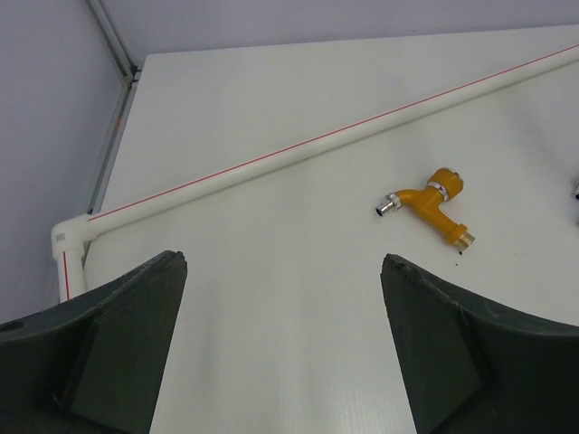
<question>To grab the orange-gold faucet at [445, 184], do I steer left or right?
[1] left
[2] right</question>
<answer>2</answer>
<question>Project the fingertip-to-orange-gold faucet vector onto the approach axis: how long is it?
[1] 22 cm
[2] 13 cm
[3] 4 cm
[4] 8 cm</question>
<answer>1</answer>
